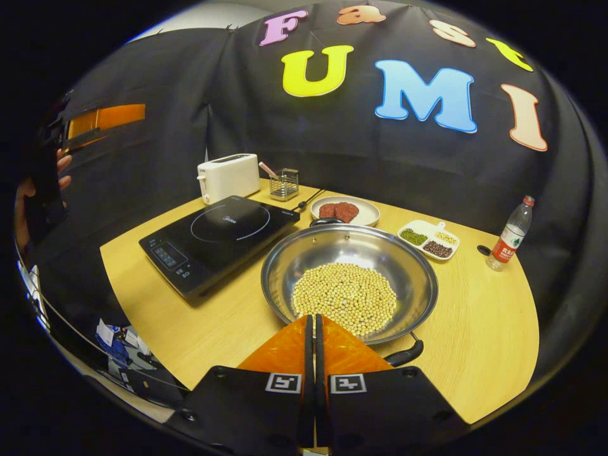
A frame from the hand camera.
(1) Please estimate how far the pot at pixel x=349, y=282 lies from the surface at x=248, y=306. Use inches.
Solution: Approx. 7.0 inches.
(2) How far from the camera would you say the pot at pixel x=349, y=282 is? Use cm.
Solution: Approx. 33.7 centimetres.
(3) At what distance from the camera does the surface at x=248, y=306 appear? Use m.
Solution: Approx. 0.292 metres.
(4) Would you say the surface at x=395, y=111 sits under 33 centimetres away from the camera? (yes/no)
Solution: No.
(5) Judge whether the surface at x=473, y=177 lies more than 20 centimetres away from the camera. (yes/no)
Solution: Yes.
